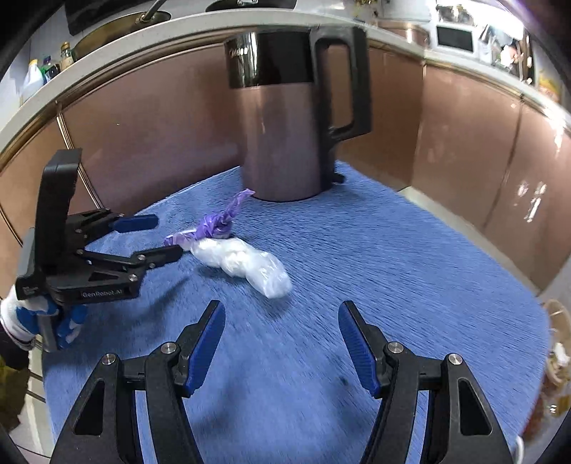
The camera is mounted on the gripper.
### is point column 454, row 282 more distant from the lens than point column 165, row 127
No.

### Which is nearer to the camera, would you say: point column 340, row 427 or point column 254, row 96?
Point column 340, row 427.

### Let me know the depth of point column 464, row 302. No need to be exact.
16 cm.

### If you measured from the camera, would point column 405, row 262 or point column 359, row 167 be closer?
Point column 405, row 262.

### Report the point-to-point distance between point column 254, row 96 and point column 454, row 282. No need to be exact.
31 cm.

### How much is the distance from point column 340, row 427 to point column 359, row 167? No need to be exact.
74 cm.

